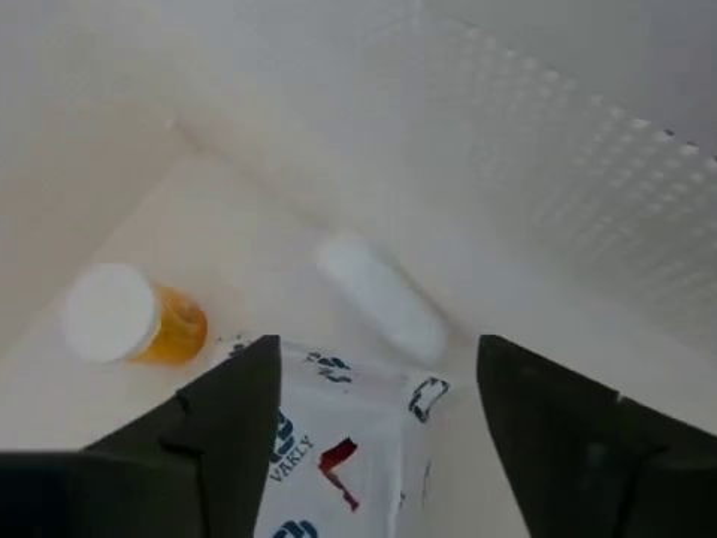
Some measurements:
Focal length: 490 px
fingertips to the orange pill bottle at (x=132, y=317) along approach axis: 4 inches
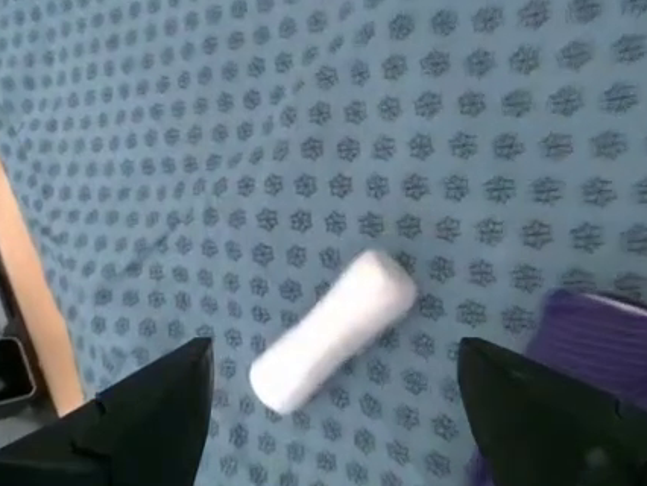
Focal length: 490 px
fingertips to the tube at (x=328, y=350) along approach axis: 3 inches
